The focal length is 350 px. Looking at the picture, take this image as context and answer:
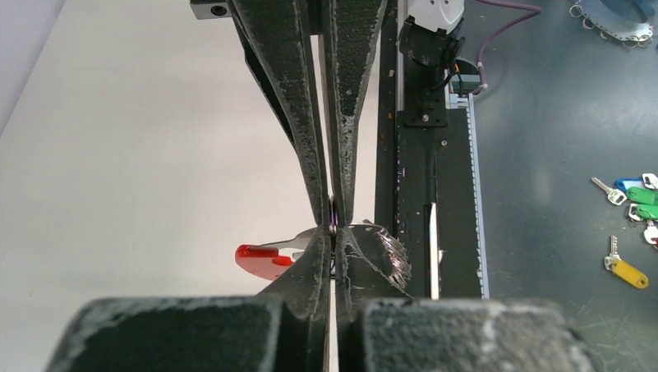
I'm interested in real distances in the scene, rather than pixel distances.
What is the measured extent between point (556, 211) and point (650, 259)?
13.5 centimetres

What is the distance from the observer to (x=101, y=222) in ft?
1.930

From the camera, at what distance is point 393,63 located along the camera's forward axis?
66.0cm

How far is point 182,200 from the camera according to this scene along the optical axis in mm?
589

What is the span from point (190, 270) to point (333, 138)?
1.666 feet

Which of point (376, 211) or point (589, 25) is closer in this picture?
point (376, 211)

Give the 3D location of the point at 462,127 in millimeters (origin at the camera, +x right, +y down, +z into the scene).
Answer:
(223, -98, 586)

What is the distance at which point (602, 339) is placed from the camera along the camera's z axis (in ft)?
1.474

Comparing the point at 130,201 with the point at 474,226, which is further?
the point at 130,201

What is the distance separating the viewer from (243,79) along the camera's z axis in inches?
26.54

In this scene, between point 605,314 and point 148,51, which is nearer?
point 605,314

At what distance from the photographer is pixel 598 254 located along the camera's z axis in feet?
1.608

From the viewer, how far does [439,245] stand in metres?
0.516

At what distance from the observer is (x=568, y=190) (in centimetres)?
53.0

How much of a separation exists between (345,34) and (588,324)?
21.67 inches

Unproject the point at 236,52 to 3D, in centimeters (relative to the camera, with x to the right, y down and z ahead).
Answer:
(-18.1, -26.4, 70.1)

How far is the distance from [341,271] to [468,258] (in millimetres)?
463

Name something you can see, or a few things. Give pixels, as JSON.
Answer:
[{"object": "silver rings", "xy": [392, 254]}, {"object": "red band", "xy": [264, 258]}]
